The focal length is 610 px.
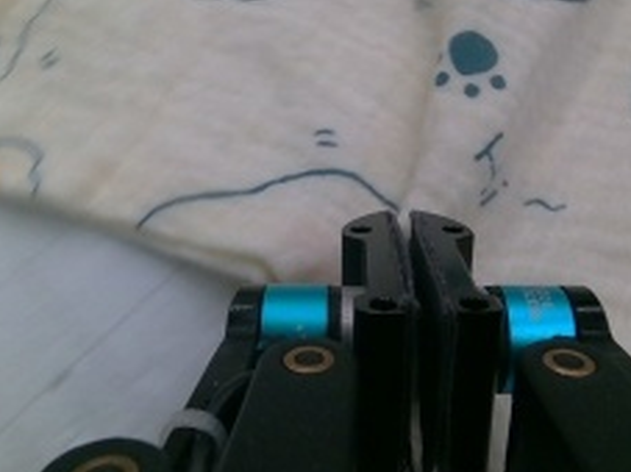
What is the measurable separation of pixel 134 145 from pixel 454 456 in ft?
0.32

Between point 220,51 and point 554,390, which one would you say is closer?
point 554,390

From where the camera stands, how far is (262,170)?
13.3 centimetres

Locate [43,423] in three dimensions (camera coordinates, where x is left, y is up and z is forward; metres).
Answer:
(0.049, -0.034, 0.111)

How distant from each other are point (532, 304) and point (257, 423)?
0.134 ft

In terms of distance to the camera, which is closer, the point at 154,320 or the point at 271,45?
the point at 154,320

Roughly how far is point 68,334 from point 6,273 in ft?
0.07

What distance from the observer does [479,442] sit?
0.08 meters

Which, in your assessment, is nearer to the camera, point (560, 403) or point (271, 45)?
point (560, 403)

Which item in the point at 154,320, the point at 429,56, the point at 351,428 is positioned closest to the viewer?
the point at 351,428

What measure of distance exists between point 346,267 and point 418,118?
5.4 centimetres

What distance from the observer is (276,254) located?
0.11 meters

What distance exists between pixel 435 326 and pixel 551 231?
5.5 centimetres

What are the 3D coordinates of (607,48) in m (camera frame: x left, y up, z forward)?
(-0.071, 0.046, 0.143)

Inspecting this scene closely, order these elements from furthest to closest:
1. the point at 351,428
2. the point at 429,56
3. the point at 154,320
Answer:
the point at 429,56
the point at 154,320
the point at 351,428

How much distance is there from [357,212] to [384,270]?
0.04m

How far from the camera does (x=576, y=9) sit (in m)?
0.15

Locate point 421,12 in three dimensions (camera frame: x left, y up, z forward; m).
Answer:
(-0.027, 0.057, 0.151)

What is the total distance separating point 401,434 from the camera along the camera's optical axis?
79 millimetres

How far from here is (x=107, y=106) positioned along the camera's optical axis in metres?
0.14

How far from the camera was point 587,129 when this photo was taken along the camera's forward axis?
133 millimetres

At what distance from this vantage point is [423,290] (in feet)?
0.29

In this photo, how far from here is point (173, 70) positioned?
0.15m
